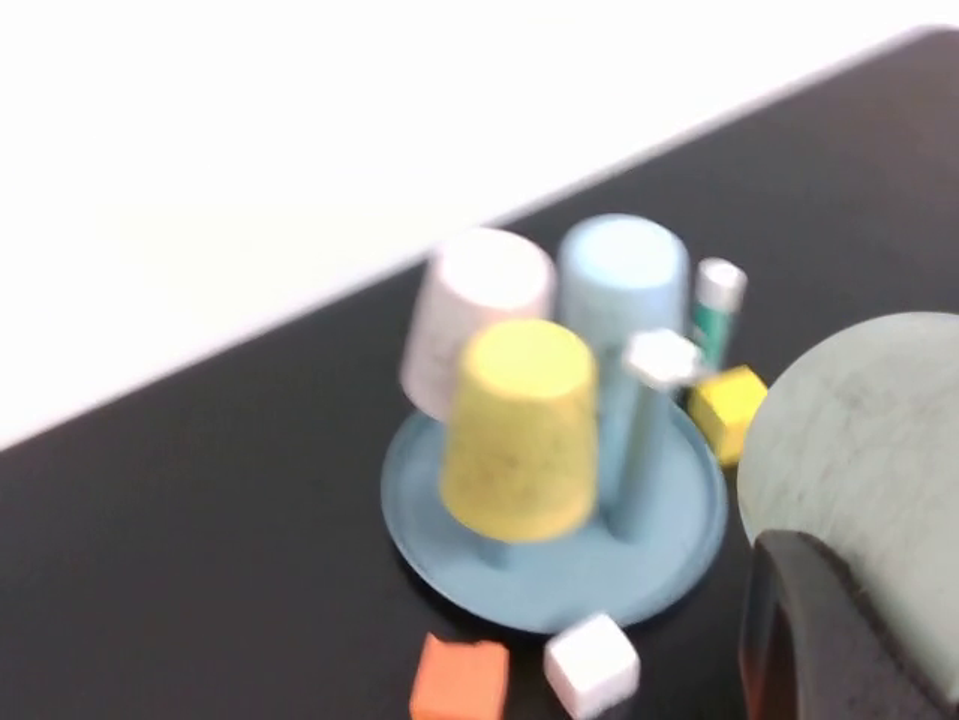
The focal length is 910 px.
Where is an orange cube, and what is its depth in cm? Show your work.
Location: (460, 678)
Edge pixels: (417, 676), (505, 687)
Apparent size = √((505 − 417)² + (687 − 676)²) = 89 px
Real size ≈ 3.9 cm
Depth = focal length × real size / apparent size = 910 × 3.9 / 89 = 39.9 cm
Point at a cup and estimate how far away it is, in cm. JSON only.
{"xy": [487, 276], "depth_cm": 44.4}
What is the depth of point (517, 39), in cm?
65.1
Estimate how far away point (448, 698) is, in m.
0.39
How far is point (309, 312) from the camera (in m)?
0.64
